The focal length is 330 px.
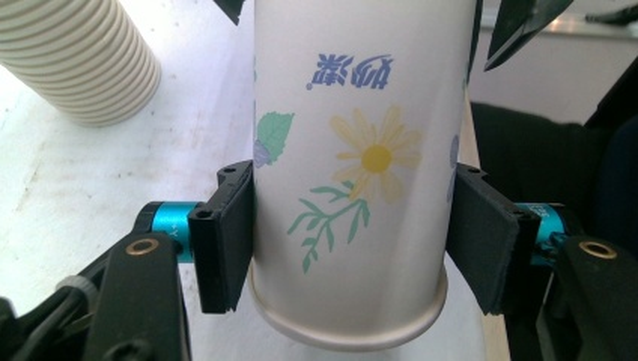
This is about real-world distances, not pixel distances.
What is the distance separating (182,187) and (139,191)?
0.088 feet

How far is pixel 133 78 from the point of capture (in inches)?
8.09

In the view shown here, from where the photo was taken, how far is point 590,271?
0.06 metres

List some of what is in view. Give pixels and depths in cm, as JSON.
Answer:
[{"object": "paper cup", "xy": [354, 187], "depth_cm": 7.3}]

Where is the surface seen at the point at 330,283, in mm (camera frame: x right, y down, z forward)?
(3, 25, 79)

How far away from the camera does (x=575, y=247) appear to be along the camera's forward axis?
67 mm

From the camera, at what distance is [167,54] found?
0.24 meters

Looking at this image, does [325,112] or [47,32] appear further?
[47,32]

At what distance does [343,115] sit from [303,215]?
0.083 ft

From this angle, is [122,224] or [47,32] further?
[122,224]

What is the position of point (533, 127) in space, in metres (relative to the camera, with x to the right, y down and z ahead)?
(0.206, -0.051, 0.313)

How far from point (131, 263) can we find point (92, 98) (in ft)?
0.59

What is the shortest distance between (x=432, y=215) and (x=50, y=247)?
0.687 feet

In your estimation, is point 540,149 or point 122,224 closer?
point 122,224

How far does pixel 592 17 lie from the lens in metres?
1.06

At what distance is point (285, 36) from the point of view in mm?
69

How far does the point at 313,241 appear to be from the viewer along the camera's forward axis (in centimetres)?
7.7

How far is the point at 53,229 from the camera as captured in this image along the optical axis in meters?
0.19
